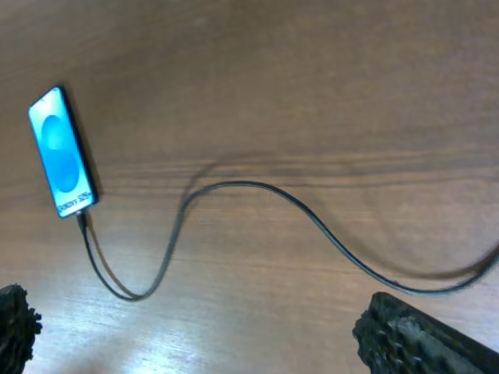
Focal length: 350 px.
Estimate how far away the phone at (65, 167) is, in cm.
45.5
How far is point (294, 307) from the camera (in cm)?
32.0
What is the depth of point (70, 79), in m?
0.445
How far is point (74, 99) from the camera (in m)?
0.443
